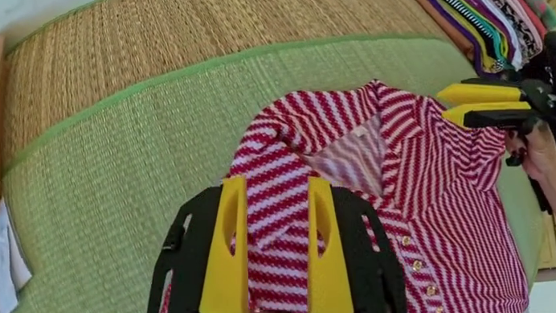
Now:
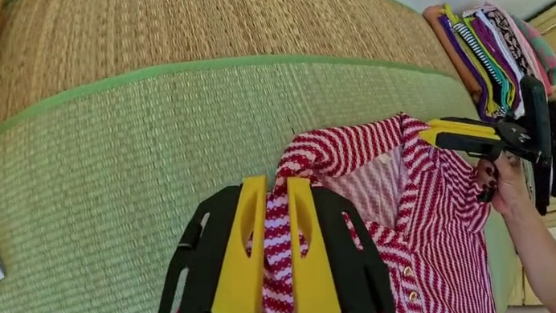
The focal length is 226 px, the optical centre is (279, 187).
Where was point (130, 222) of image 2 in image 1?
[130, 212]
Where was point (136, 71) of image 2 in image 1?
[124, 90]
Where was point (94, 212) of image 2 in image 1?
[101, 208]
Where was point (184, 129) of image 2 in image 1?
[166, 129]
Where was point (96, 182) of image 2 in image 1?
[100, 184]
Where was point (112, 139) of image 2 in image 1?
[110, 148]
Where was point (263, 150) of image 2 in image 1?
[237, 136]
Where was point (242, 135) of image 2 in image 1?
[217, 126]
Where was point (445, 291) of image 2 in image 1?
[459, 256]
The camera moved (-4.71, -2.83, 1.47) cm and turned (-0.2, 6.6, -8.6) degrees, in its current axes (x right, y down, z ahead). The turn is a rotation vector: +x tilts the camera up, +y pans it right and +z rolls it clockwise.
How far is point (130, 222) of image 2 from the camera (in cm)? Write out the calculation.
Same point in image 1: (130, 212)
Lens distortion: too large to triangulate
Estimated depth ≈ 15.8 cm
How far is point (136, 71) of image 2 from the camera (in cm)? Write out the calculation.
Same point in image 1: (124, 90)
Lens distortion: too large to triangulate
Estimated depth ≈ 17.8 cm
